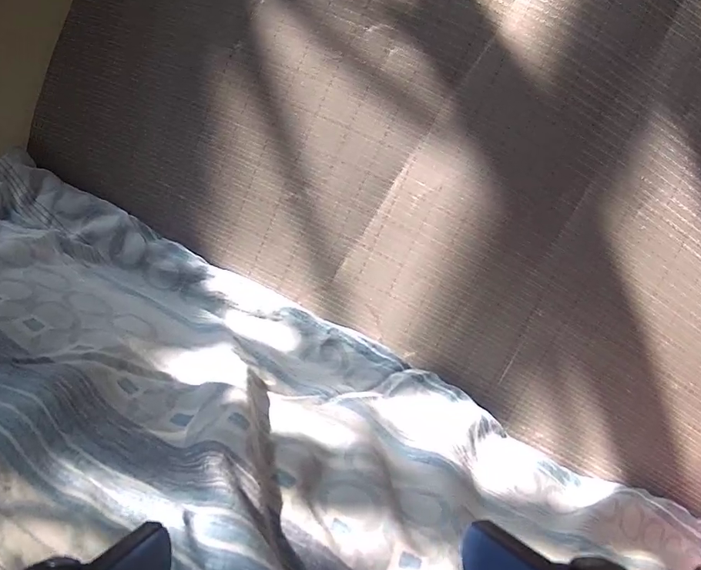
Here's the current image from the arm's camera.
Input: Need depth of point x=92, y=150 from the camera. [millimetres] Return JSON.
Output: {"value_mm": 415}
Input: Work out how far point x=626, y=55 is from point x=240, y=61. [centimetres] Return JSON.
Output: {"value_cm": 26.7}
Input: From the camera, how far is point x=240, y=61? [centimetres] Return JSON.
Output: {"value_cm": 38.5}
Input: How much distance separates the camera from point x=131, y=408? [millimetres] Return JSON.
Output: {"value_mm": 243}
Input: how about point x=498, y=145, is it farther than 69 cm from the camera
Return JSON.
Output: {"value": false}
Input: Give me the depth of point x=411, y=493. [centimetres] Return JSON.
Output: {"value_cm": 28.1}
